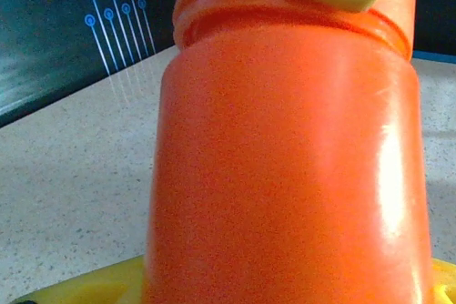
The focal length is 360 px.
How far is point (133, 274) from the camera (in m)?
0.071
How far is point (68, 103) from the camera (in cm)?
51.3
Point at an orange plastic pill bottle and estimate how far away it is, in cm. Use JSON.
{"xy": [288, 211], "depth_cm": 5.0}
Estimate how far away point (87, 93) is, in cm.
53.7
